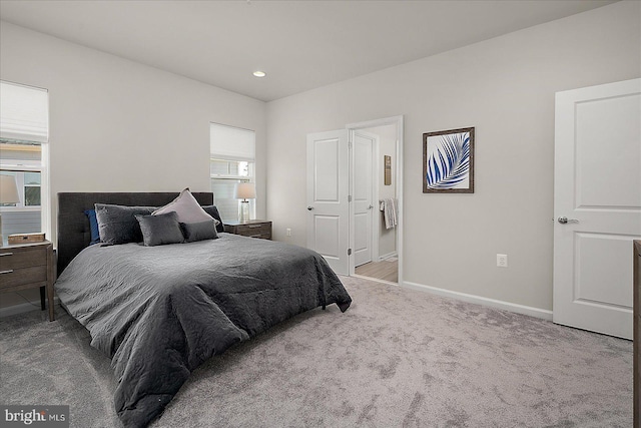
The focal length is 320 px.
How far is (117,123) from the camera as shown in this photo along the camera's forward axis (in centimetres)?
352

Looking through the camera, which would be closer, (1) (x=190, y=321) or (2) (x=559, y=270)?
(1) (x=190, y=321)

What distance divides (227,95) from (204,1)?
216 centimetres

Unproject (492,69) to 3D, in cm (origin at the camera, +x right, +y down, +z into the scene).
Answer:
(169, -142, 311)

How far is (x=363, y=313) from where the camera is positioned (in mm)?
2979

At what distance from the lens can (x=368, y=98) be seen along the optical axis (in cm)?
404

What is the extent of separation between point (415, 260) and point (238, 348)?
7.40ft

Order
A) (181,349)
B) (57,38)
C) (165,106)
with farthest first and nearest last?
(165,106)
(57,38)
(181,349)

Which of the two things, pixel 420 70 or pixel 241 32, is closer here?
pixel 241 32

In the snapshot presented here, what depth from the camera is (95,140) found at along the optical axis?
336cm

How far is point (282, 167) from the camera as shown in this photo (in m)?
5.04

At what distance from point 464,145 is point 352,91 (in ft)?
5.47

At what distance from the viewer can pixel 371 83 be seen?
3.99 metres

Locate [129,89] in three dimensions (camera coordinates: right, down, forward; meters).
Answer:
(-2.17, -1.41, 3.60)

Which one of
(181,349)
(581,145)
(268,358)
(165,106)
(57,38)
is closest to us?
(181,349)

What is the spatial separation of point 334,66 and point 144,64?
2.23 m

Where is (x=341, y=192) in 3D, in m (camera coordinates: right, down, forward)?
(0.28, -0.29, 4.37)

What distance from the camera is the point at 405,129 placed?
3.73 meters

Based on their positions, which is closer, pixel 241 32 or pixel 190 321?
pixel 190 321

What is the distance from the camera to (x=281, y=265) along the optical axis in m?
2.59

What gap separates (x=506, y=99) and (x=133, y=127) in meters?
3.99

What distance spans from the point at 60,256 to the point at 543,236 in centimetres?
457

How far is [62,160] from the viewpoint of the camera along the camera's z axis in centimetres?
315
